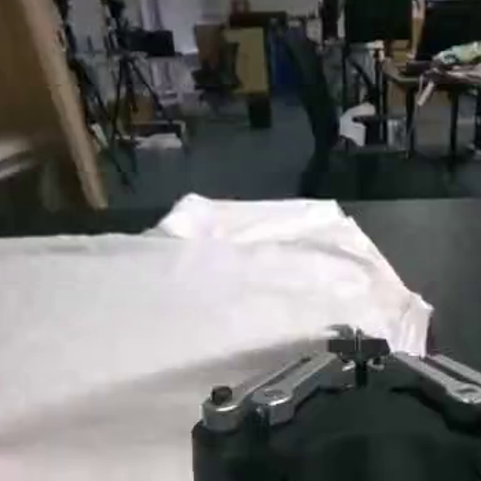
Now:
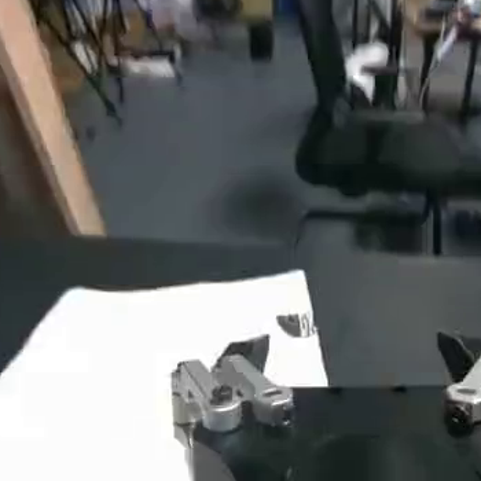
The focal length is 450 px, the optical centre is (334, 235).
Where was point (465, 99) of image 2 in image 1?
[451, 150]
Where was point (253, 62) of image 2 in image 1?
[253, 131]
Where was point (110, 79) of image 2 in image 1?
[122, 153]
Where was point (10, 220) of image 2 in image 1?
hidden
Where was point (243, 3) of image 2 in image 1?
[242, 83]
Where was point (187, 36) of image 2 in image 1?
[190, 113]
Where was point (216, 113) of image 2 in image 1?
[222, 176]
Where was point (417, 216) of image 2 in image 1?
hidden
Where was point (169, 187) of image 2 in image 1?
hidden
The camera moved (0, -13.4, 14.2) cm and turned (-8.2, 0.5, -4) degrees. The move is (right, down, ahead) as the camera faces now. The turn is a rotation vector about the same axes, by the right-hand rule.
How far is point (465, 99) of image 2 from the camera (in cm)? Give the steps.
Match in image 1: (451, 150)
Lens distortion: small
With the camera's turn undone = (451, 150) rotated by (8.2, -0.5, 4) degrees = (459, 90)
Disparity in y = 90 - 99 = -9 px, too small to triangulate
Depth ≈ 325.0 cm
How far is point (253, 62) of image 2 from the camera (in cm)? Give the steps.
Match in image 1: (253, 131)
Lens distortion: small
With the camera's turn undone = (253, 131) rotated by (8.2, -0.5, 4) degrees = (255, 54)
Disparity in y = 54 - 62 = -8 px, too small to triangulate
Depth ≈ 476.2 cm
